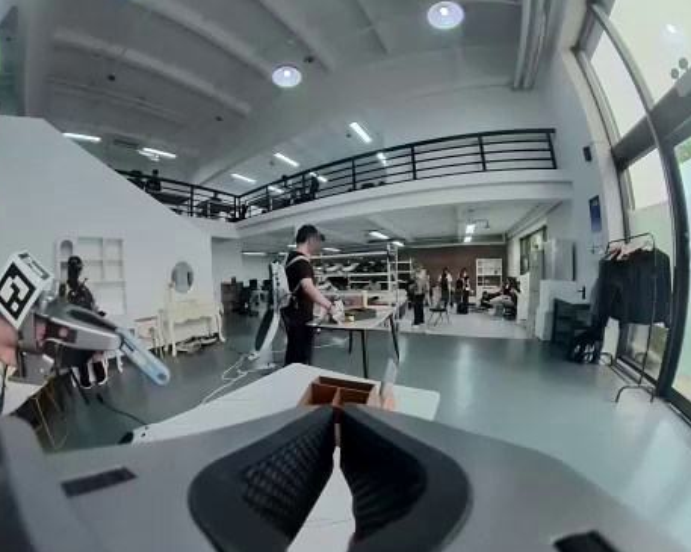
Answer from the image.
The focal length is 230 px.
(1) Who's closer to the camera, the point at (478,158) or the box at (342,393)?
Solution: The box at (342,393)
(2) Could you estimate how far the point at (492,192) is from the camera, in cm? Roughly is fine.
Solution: 341 cm
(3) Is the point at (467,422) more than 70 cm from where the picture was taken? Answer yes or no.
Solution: Yes
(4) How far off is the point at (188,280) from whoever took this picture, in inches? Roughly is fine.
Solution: 151 in
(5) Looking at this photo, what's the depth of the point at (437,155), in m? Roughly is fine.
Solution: 3.95 m
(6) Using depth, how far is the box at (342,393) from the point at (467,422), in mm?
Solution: 1634 mm
